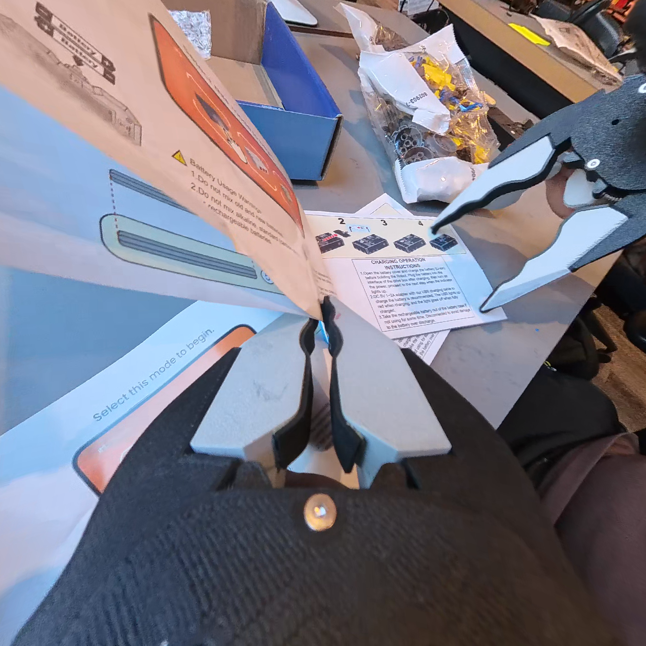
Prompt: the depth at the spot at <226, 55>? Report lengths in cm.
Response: The depth is 32.5 centimeters.

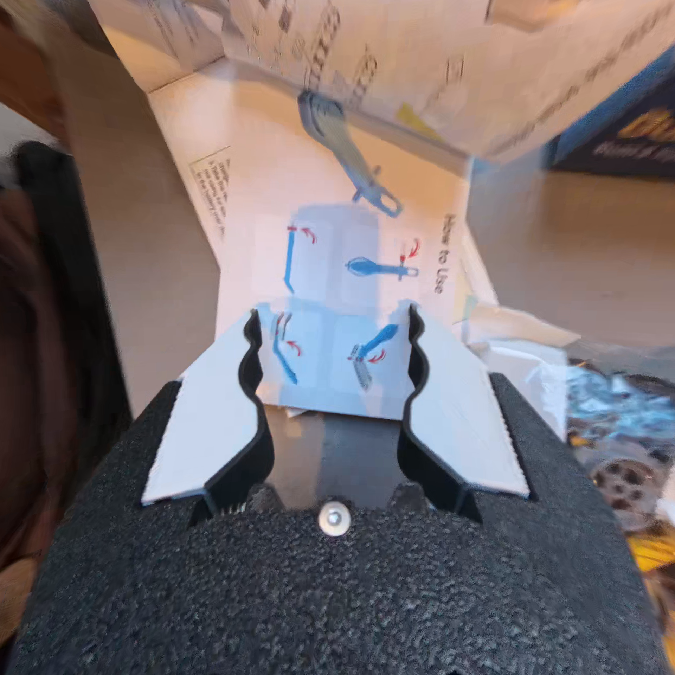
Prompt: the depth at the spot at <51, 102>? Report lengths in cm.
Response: The depth is 66.8 centimeters.

